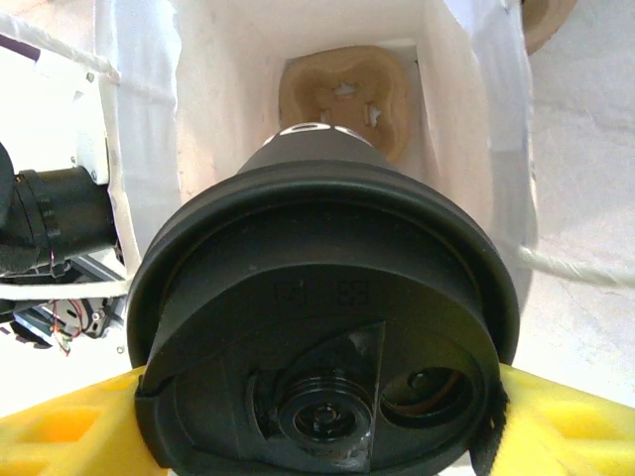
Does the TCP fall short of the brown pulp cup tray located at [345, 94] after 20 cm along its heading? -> Yes.
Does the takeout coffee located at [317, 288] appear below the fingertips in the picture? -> No.
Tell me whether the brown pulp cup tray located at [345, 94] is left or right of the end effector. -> right
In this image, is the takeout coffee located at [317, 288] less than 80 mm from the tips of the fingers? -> Yes.
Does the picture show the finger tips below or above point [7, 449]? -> Above.
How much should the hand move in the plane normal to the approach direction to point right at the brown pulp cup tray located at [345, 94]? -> Right by 2.7 cm; up by 3.3 cm.
